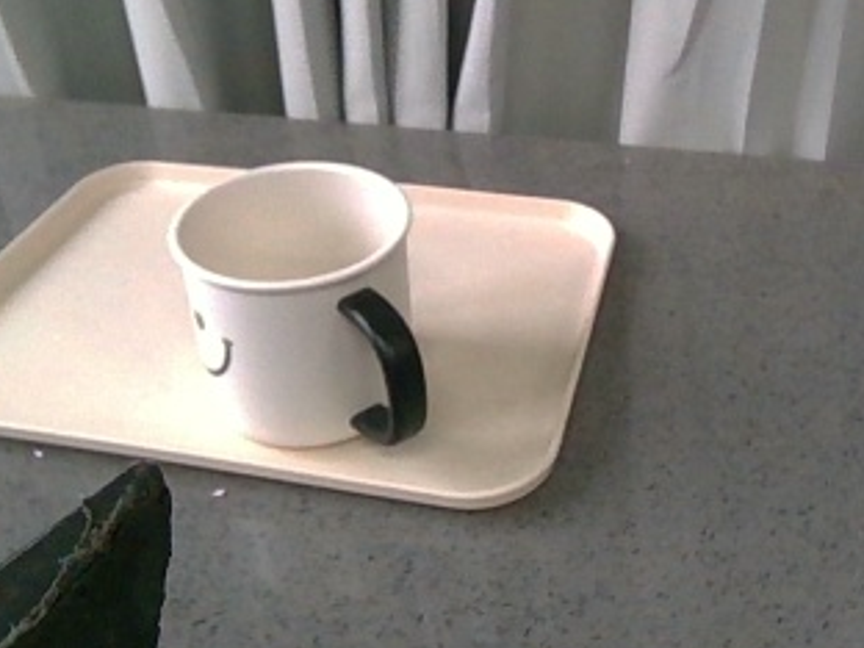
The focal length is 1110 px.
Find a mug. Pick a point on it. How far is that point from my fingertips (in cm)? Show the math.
Where the fingertips would meet: pixel (624, 501), depth ≈ 10.0 cm
Mug: pixel (294, 247), depth ≈ 48.7 cm
Forward = object depth - fingertip depth = 48.7 - 10.0 = 38.7 cm
Right of the fingertips ≈ -11.5 cm
Down from the fingertips ≈ -2.5 cm
Straight-line distance = √(forward² + right² + down²) = √(38.7² + (-11.5)² + (-2.5)²) = 40.4 cm
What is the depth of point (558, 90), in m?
0.693
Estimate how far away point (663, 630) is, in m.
0.376
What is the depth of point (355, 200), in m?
0.469
